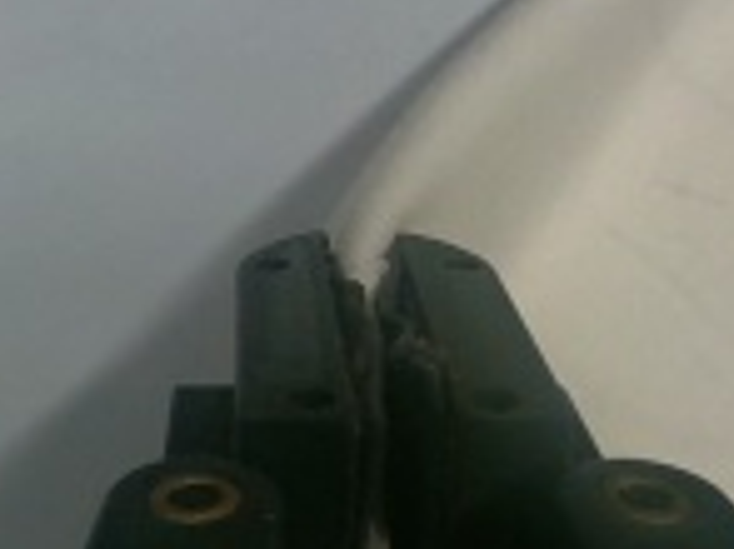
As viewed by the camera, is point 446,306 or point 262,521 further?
point 446,306

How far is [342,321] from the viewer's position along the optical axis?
9.9cm

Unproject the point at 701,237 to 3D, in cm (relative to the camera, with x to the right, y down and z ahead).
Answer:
(4.6, -0.5, 15.7)

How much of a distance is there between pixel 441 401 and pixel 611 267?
70mm

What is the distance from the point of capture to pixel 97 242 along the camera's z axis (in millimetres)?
140

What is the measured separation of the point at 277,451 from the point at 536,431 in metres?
0.019

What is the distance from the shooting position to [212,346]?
134mm

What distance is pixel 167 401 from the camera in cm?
12.9

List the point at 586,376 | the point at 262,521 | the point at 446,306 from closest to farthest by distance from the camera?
the point at 262,521, the point at 446,306, the point at 586,376

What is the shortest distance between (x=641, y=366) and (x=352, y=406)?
6.4 cm

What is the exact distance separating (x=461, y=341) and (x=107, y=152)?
74 mm

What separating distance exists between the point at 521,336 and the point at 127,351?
5.7cm

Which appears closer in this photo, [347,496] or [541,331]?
[347,496]

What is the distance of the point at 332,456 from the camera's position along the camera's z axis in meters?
0.082

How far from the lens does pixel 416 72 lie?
16.6cm

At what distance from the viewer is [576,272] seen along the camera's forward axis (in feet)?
0.480

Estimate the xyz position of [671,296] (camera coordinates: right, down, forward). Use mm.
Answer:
(39, 3, 147)

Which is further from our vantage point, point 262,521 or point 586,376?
point 586,376

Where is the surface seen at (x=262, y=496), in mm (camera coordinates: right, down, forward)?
(-7, 15, 73)

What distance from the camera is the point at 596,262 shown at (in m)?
0.148

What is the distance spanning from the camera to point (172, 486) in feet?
0.243

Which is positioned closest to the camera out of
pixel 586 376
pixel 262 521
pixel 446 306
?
pixel 262 521

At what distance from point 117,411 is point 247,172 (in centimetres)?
4.0
